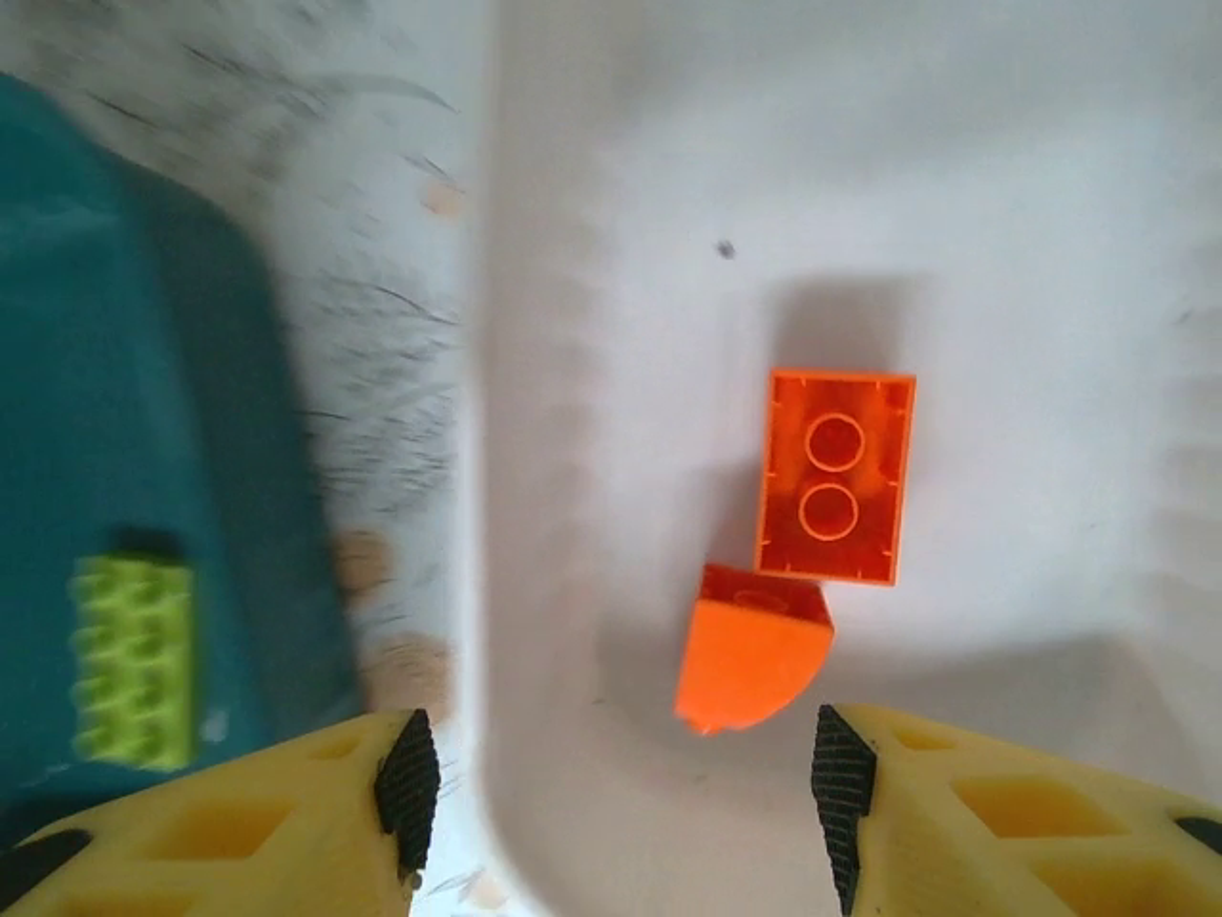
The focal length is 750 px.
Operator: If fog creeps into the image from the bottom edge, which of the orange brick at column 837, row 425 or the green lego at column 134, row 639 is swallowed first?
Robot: the green lego
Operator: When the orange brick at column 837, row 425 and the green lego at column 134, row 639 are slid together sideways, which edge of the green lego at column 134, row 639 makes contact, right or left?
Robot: right
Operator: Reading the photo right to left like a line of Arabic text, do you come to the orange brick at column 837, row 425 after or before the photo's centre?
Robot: before
